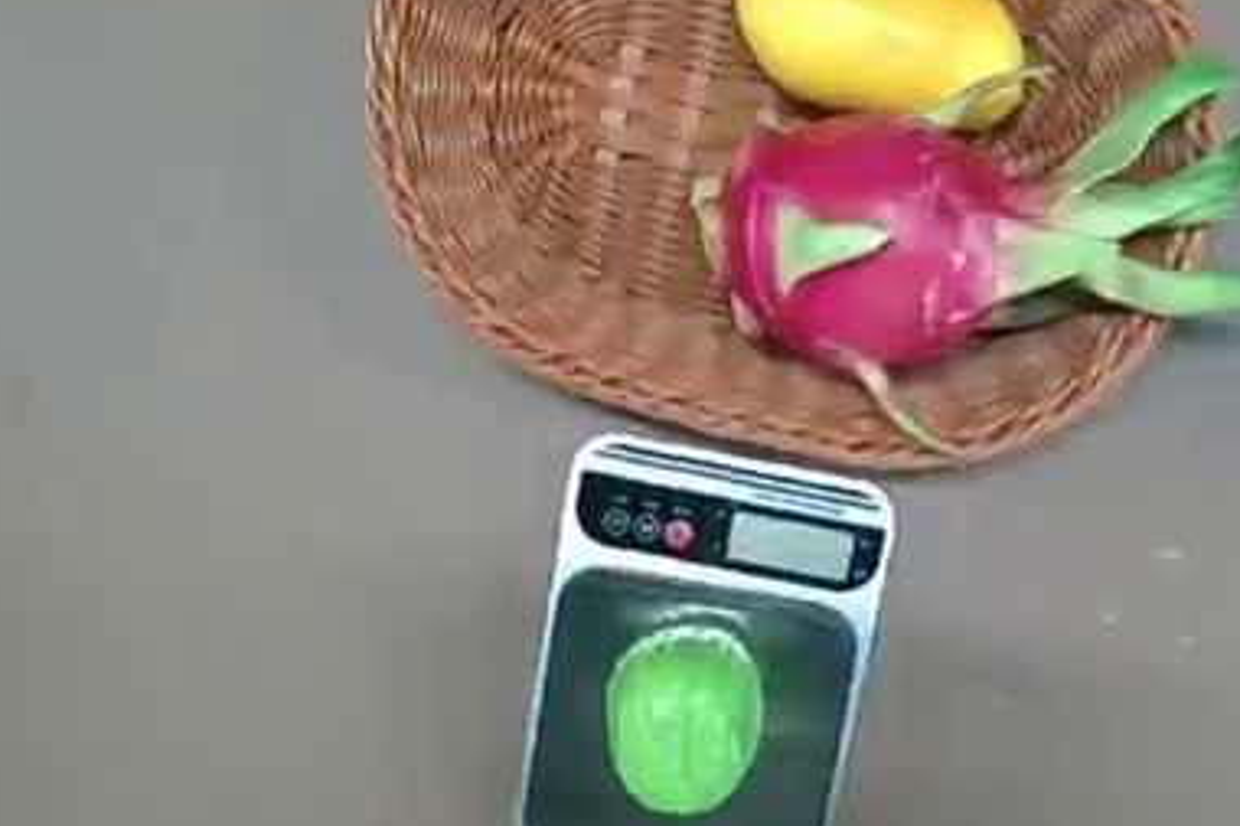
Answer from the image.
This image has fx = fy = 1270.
Query: Jaw opening for the apple, in metres?
Result: 0.064 meters
Query: In this picture, how far from the camera is the apple, in metres?
Result: 0.506 meters
